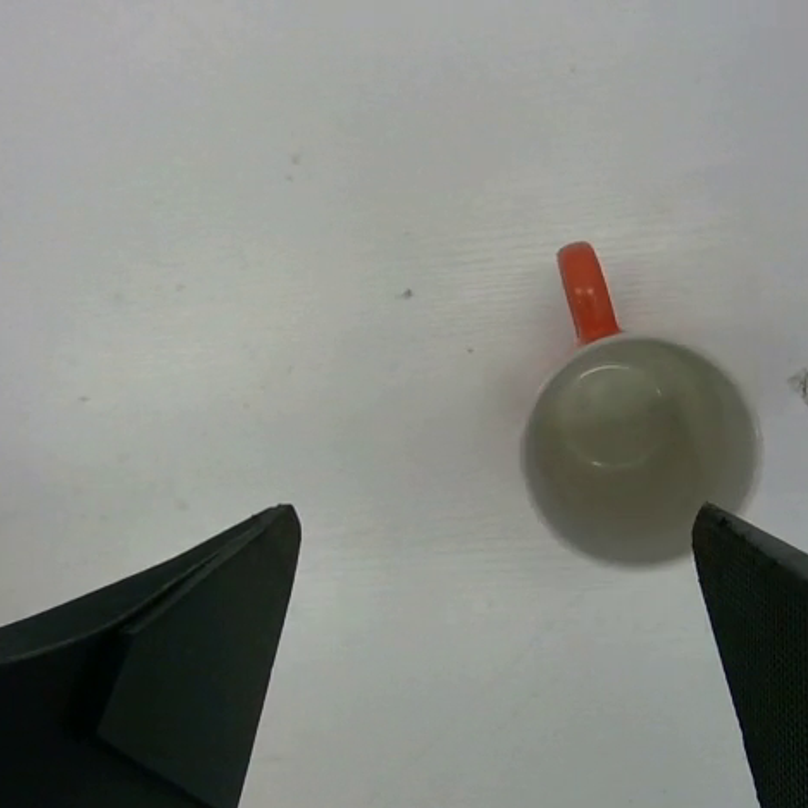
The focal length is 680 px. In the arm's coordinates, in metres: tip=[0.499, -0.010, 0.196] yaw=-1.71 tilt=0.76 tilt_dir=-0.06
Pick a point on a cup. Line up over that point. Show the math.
Cup: at (643, 435)
Spot straight below the gripper: (522, 419)
Gap right in the image: about 0.055 m
Gap up in the image: about -0.004 m
Image right, in the arm's axes = (cos(yaw), sin(yaw)) = (cos(-1.71), sin(-1.71)) = (-0.139, -0.990)
Image up, in the arm's axes = (-sin(yaw), cos(yaw)) = (0.990, -0.139)
Move = gap right * image right + gap up * image up = 0.055 * (-0.139, -0.990) + (-0.004) * (0.990, -0.139) = (-0.012, -0.054) m
Goal = tip + move = (0.499, -0.010) + (-0.012, -0.054) = (0.487, -0.064) m
Length of the move = sqrt((-0.012)^2 + (-0.054)^2) = 0.055 m
Lined up before moving (within 0.02 m)? 0.055 >= 0.02, so no
